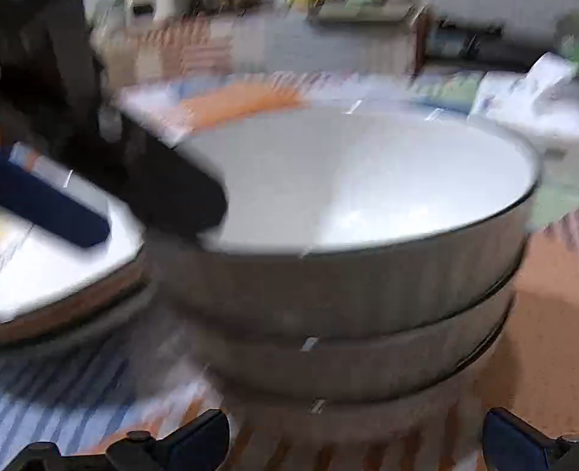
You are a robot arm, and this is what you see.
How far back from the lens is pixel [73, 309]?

Roughly 7.0 inches.

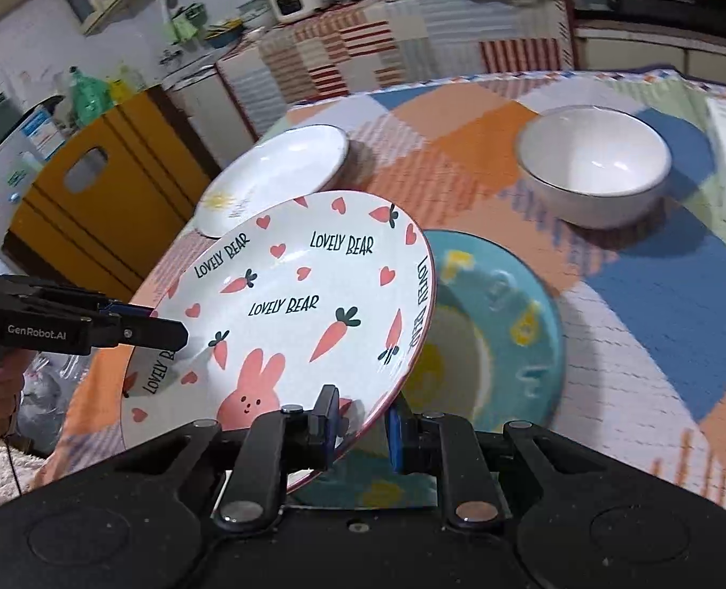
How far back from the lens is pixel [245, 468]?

Roughly 2.7 inches.

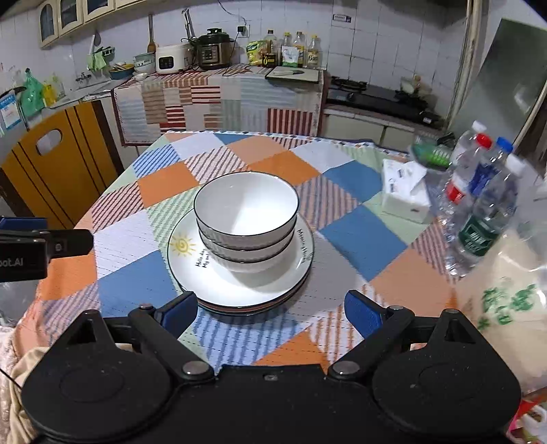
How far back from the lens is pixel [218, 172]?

Roughly 21.4 inches.

